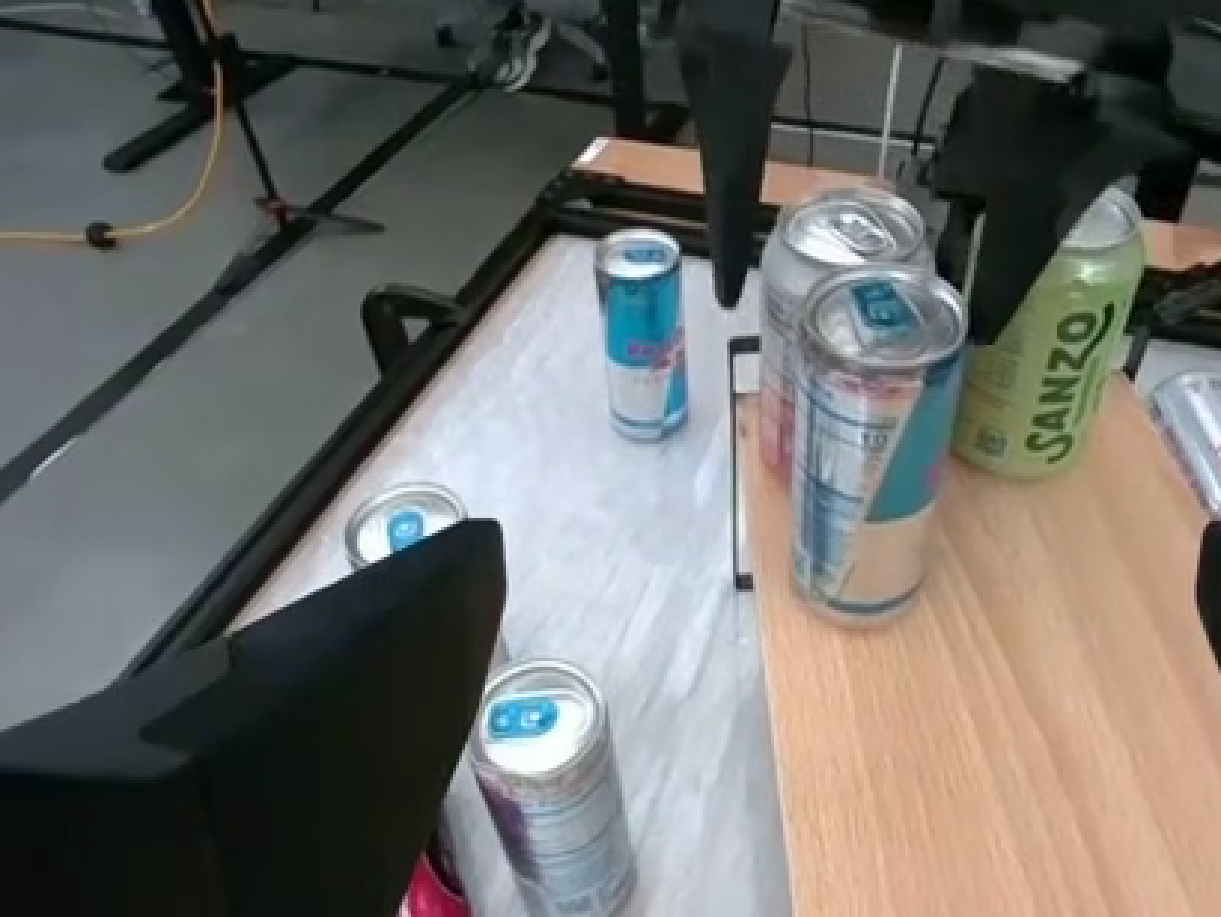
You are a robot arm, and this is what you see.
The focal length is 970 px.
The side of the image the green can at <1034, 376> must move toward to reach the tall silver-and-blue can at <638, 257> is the left.
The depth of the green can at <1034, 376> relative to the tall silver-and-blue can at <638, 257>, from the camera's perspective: closer.
